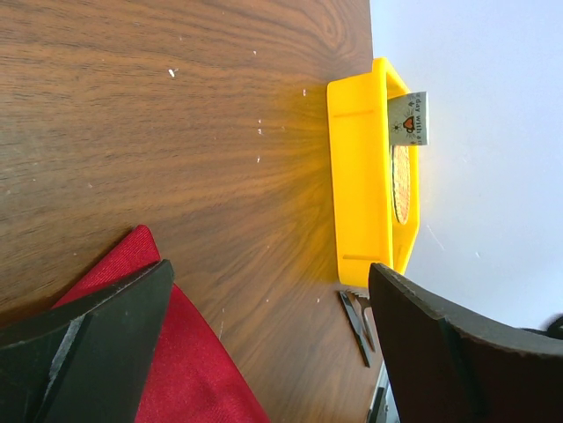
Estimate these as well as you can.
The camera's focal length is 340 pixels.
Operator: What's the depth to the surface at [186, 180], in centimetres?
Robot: 16.8 centimeters
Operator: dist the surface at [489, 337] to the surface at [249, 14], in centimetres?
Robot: 22.7 centimeters
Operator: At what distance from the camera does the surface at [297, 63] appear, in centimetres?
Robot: 29.3 centimeters
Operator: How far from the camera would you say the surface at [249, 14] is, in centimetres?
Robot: 22.2 centimeters
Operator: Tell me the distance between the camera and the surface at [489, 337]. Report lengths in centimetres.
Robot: 7.2 centimeters
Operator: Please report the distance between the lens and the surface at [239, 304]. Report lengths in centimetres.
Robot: 21.0 centimeters
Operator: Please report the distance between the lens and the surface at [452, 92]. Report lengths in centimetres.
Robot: 61.4 centimeters
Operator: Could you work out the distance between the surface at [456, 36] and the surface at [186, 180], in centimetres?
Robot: 61.5 centimeters
